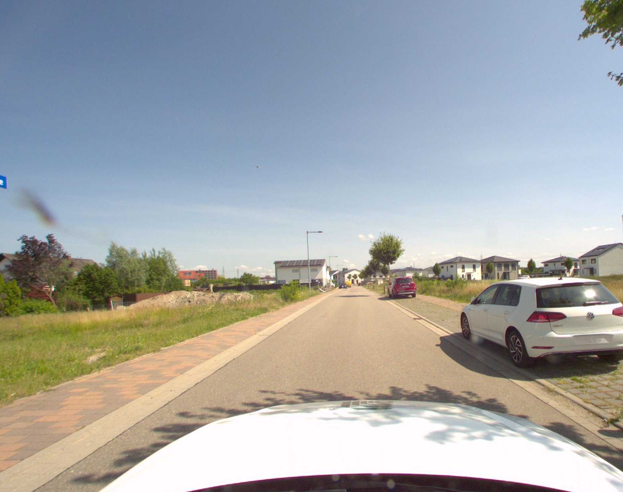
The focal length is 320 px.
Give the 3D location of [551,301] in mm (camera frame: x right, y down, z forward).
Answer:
(3723, 822, 4367)

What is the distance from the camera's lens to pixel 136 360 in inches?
269

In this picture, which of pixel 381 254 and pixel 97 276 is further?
pixel 97 276

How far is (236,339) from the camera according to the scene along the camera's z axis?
8.72 metres

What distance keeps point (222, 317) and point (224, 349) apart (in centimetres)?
647

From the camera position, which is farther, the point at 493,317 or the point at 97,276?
the point at 97,276

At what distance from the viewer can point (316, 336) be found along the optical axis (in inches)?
343

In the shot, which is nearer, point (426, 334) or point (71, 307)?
point (426, 334)

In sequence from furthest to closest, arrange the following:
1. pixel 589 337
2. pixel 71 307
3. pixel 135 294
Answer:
pixel 135 294, pixel 71 307, pixel 589 337

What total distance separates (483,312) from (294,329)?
19.7 feet

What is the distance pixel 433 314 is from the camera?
12.4 m

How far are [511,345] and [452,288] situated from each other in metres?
18.1

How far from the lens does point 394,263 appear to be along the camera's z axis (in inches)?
1203

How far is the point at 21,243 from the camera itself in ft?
133

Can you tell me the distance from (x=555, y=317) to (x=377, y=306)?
13754 mm

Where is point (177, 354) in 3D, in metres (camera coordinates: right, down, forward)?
(-2.80, 2.32, 7.25)

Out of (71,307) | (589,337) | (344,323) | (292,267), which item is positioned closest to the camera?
(589,337)

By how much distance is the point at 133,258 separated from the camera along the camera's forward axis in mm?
55058

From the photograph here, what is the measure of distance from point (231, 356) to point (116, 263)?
61888 mm

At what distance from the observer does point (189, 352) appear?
24.6 feet

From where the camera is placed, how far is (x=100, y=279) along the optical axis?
45.2 m

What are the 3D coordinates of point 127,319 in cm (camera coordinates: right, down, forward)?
(-1068, 438, 2078)

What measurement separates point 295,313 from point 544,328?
12056 mm
